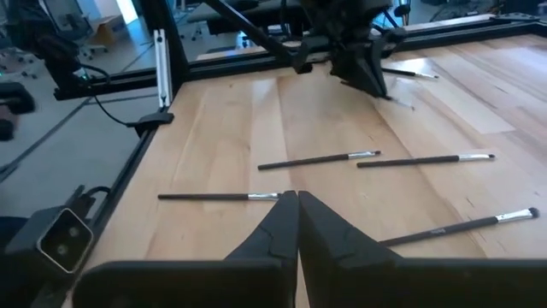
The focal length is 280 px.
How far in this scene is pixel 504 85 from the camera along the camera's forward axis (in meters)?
0.40

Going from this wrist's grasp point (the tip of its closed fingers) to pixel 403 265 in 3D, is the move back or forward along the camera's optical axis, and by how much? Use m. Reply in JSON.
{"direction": "back", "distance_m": 0.070}

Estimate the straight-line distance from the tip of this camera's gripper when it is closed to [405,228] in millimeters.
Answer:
170

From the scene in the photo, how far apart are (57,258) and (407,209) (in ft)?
0.98

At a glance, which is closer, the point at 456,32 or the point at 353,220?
the point at 353,220

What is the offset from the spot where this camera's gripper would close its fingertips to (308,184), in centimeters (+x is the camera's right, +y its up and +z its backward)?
(2.8, -1.1, -18.5)

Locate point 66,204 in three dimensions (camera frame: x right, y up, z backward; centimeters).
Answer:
(-18.4, -4.3, -24.6)

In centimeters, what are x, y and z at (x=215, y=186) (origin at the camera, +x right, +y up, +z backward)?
(-6.2, -3.3, -31.2)

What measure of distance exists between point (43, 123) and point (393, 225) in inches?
128.12

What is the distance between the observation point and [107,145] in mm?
2090

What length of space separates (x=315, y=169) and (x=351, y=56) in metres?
0.17

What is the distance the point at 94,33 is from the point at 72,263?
190.50 inches

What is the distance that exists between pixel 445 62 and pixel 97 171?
2003 mm

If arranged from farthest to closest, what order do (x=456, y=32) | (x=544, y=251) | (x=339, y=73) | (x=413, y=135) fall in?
1. (x=456, y=32)
2. (x=339, y=73)
3. (x=413, y=135)
4. (x=544, y=251)

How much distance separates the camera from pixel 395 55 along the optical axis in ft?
1.81

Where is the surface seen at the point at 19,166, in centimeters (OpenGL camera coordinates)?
(-184.6, -7.4, -201.6)

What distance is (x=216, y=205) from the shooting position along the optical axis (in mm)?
288

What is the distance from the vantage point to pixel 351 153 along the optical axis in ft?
1.06

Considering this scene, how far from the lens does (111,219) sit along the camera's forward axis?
0.29 m

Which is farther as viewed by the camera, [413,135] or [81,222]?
[413,135]

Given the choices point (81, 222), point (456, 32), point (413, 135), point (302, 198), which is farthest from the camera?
point (456, 32)

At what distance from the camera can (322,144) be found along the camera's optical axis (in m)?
0.35

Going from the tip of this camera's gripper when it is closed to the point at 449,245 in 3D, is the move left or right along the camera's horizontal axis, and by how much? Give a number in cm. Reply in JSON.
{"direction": "right", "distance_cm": 13.2}

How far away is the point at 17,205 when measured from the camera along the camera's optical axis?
165.8 centimetres

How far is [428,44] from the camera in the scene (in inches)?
22.13

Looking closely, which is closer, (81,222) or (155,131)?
(81,222)

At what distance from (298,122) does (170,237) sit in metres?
0.23
